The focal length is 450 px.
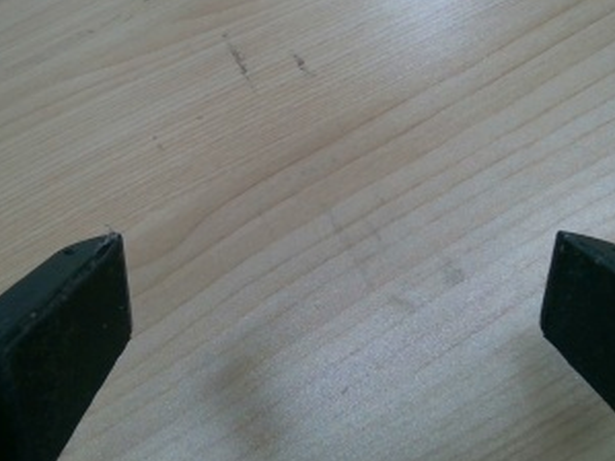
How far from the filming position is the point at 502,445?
107 millimetres

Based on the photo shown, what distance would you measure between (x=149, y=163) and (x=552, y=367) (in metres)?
0.146

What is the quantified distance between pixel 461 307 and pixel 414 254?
0.020 m

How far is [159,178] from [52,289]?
0.099 metres

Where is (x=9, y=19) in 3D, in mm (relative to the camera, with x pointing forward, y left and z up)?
(234, 164, 116)

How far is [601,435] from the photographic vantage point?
10.4 cm

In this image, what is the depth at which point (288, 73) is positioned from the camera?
0.176 m

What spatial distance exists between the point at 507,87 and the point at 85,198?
0.515 ft

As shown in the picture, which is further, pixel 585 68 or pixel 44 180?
pixel 44 180

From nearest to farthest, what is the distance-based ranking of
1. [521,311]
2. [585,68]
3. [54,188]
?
[521,311], [585,68], [54,188]

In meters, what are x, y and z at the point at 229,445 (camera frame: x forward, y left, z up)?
(0.117, 0.021, -0.057)

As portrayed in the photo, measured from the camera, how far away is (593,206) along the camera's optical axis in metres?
0.129

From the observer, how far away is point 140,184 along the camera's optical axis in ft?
0.537

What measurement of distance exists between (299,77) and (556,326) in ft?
0.406

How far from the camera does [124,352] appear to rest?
13.4cm

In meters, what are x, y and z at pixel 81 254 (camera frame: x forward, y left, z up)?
(0.082, 0.043, -0.004)

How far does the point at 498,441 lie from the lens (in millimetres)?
107

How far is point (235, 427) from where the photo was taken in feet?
0.391

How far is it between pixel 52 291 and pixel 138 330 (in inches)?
2.84

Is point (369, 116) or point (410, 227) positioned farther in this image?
point (369, 116)

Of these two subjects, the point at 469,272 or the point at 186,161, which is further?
the point at 186,161

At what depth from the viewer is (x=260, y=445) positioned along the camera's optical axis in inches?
4.57

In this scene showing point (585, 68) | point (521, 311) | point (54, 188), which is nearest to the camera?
point (521, 311)
